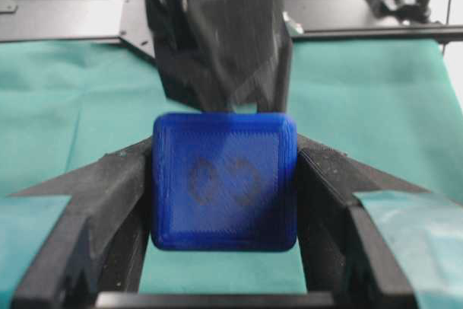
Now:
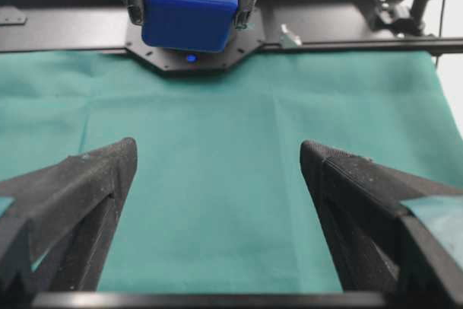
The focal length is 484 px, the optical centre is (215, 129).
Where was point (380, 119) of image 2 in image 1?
[385, 111]
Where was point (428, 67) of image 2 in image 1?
[434, 55]
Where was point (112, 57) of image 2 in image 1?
[105, 47]
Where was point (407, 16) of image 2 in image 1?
[413, 2]
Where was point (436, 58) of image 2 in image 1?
[443, 46]
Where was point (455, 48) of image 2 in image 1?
[461, 36]
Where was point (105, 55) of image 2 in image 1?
[98, 44]
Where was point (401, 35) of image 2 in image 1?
[407, 22]
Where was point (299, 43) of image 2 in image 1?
[300, 32]
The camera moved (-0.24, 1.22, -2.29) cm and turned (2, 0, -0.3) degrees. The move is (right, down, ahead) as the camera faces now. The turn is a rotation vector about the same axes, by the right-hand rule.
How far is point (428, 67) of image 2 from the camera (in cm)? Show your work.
In image 1: (434, 55)
Lens distortion: small
With the camera's turn undone = (434, 55) rotated by (-2, 0, 0.3) degrees = (433, 73)
Shift in y = 73 - 67 = 6 px, too small to triangulate
Depth by eye ≈ 67.1 cm
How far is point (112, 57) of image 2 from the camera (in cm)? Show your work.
In image 1: (105, 47)
Lens distortion: small
With the camera's turn undone = (105, 47) rotated by (-2, 0, 0.3) degrees = (106, 64)
Shift in y = 64 - 57 = 7 px, too small to triangulate
Depth by eye ≈ 68.5 cm
